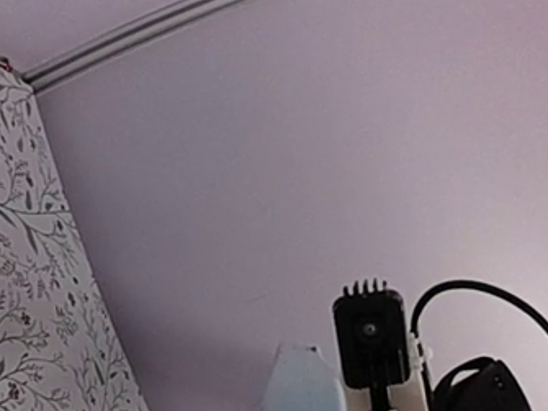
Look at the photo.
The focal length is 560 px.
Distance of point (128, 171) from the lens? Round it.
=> Around 78 cm.
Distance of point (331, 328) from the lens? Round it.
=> Around 76 cm.
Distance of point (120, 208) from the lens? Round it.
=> Around 77 cm.
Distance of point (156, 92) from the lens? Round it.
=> Around 80 cm.
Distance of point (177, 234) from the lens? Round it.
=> Around 77 cm.
